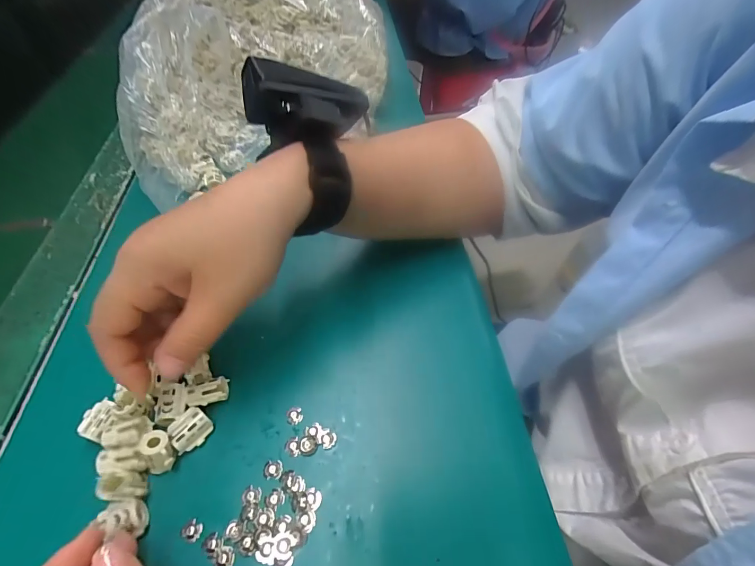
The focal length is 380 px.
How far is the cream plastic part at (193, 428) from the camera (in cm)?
21.9
